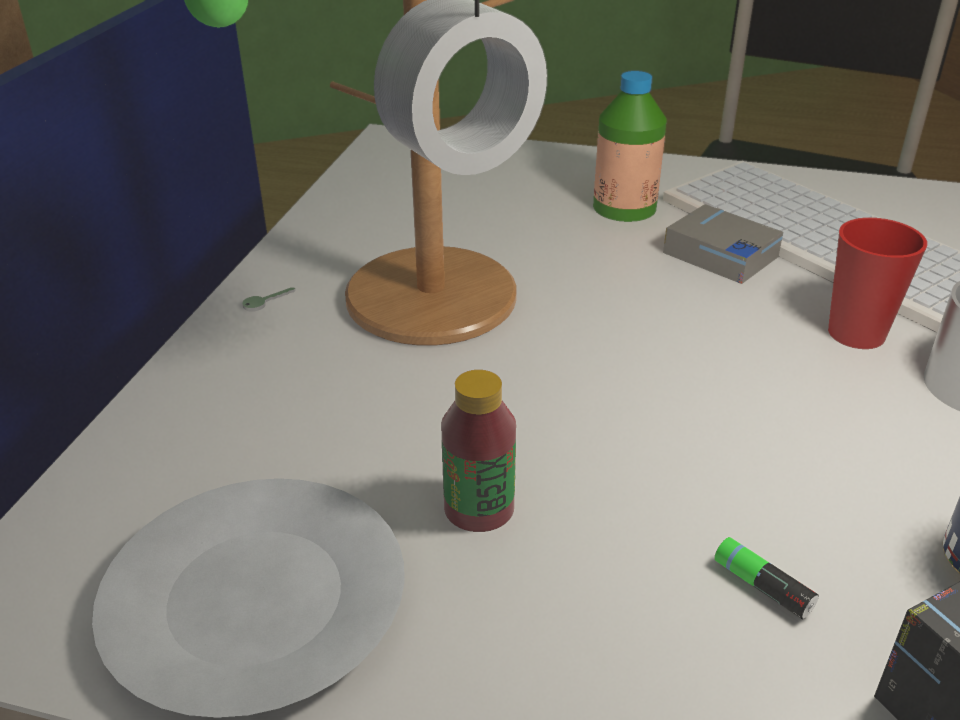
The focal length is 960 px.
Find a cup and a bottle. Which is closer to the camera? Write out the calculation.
Cup: pixel (872, 279), depth ≈ 77.6 cm
Bottle: pixel (478, 454), depth ≈ 61.0 cm
Depths: 61.0 < 77.6
Answer: bottle
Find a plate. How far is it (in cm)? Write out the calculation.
Location: (248, 597)
Opposite edges: (101, 656), (395, 538)
Apparent size = sqrt((395 - 101)^2 + (656 - 538)^2) = 317 px
True size ≈ 18.6 cm
Distance from the camera = focal length * true size / apparent size = 960 * 18.6 / 317 = 56.3 cm
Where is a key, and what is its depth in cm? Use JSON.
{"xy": [261, 301], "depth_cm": 88.3}
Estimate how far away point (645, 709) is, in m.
0.539
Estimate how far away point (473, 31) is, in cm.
59.4
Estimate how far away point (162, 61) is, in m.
1.076
